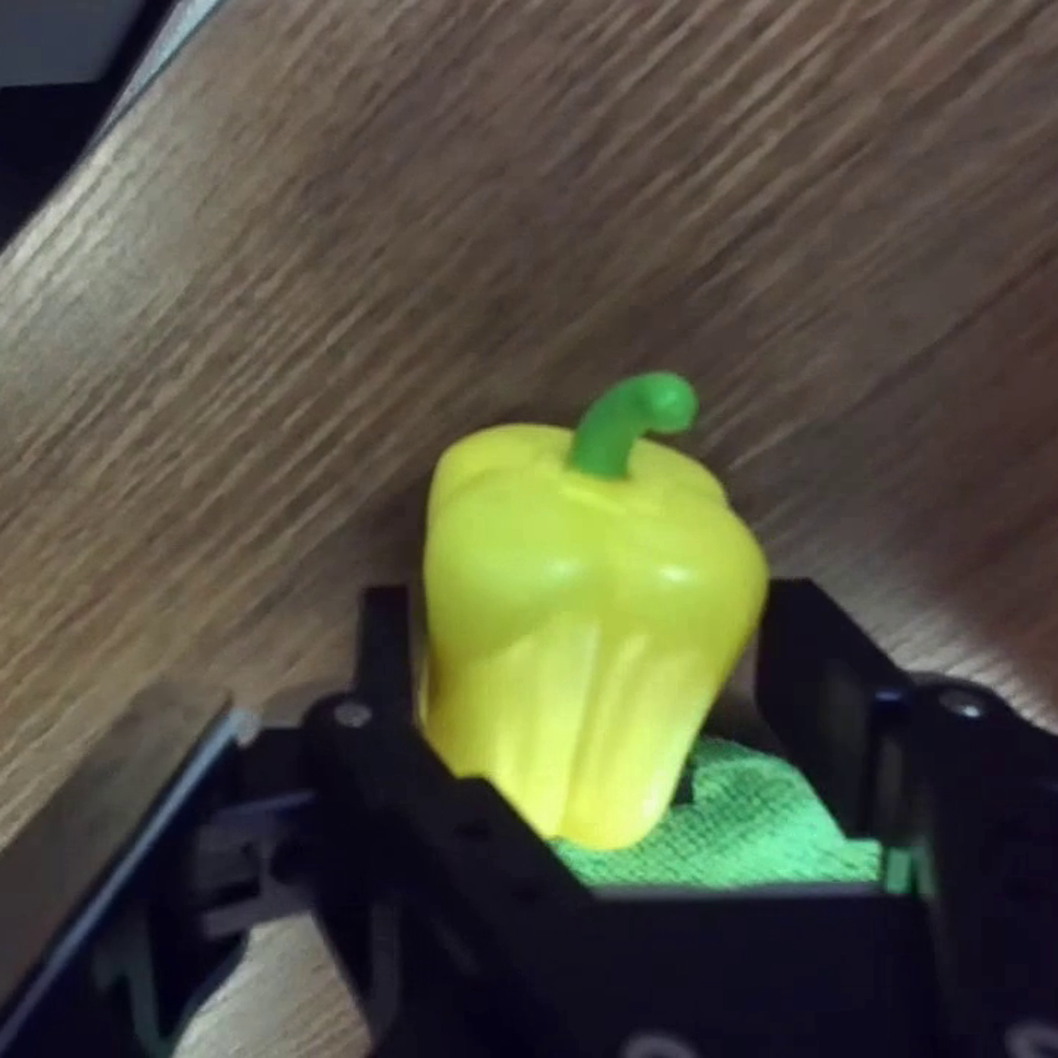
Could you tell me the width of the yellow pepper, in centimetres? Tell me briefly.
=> The yellow pepper is approximately 5 cm in width.
